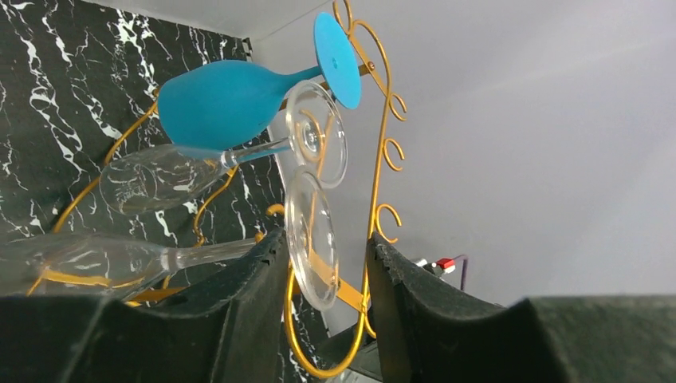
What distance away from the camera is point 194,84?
0.30m

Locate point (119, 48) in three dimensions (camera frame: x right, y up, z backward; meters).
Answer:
(-0.295, 0.204, -0.474)

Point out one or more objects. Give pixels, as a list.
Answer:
- blue glass (226, 99)

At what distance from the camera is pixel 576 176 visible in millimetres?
508

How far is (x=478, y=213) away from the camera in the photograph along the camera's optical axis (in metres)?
0.59

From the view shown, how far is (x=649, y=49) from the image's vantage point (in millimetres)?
443

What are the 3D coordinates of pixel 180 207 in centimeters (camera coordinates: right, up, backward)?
(-22.6, -1.8, -51.2)

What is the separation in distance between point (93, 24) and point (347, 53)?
0.38 metres

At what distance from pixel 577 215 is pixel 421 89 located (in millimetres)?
316

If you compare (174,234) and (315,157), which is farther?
(174,234)

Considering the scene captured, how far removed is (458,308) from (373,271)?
4.9 centimetres

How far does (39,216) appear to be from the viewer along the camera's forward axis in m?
0.36

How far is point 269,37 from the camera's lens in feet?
2.41

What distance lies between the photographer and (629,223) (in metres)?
0.48

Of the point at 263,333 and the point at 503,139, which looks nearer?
the point at 263,333

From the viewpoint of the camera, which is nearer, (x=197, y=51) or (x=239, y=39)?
(x=197, y=51)

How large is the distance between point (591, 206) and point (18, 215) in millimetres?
723

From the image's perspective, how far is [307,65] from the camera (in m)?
0.70
